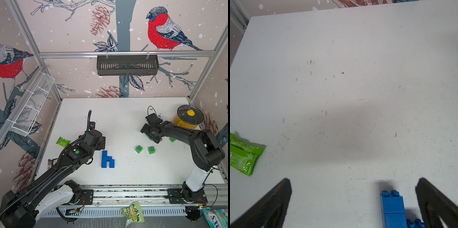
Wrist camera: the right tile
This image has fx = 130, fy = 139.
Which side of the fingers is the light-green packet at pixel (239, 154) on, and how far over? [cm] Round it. Roughly 22 cm left.
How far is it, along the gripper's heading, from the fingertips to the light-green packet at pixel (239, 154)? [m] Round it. Something like 0.13 m.
